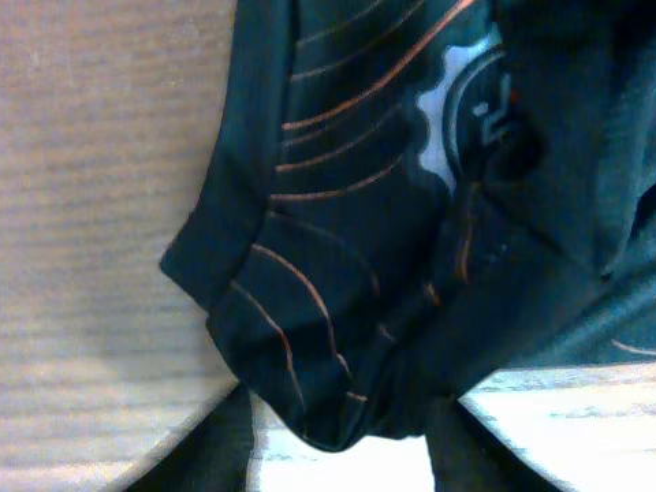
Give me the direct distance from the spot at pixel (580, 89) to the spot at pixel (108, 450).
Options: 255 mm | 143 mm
143 mm
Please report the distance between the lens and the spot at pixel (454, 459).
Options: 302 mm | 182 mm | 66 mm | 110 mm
66 mm
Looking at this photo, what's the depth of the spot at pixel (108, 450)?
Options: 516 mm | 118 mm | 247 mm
118 mm
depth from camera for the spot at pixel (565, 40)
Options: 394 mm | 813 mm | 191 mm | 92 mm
92 mm
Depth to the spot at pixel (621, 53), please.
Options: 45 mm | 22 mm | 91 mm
91 mm
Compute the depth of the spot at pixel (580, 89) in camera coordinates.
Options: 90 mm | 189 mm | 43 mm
90 mm
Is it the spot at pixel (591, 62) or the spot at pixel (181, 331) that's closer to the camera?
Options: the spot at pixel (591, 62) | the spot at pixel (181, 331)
the spot at pixel (591, 62)
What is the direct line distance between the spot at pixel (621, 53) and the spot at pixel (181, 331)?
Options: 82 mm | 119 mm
119 mm
